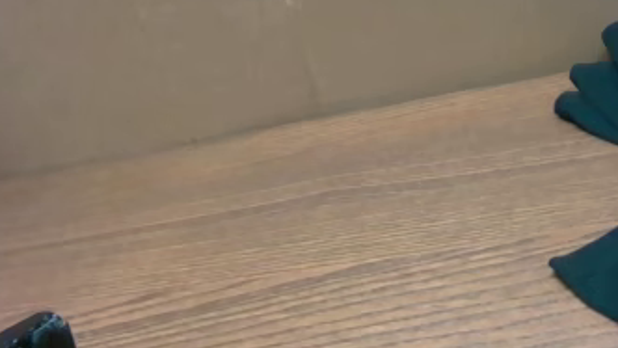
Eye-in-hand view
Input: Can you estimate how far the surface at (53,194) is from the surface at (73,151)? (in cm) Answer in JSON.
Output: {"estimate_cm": 6.5}
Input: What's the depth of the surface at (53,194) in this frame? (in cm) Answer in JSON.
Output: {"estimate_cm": 66.9}
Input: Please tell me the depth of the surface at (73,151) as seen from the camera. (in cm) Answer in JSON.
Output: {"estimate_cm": 71.3}
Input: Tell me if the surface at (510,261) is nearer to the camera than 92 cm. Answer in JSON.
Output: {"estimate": true}
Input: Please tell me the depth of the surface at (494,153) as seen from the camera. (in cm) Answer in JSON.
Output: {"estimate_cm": 49.3}
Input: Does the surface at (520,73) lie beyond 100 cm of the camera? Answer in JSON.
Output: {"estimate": false}
